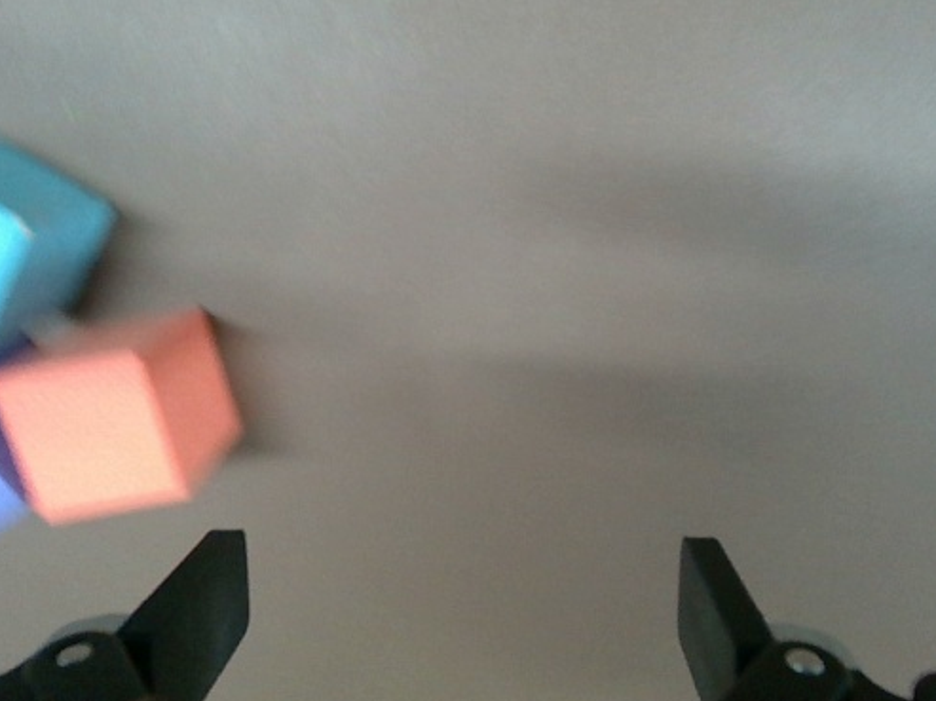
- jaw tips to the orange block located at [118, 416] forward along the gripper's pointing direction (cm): 11.0
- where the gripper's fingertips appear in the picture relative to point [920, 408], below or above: below
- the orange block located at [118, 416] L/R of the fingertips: left
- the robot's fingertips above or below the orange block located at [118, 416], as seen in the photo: below
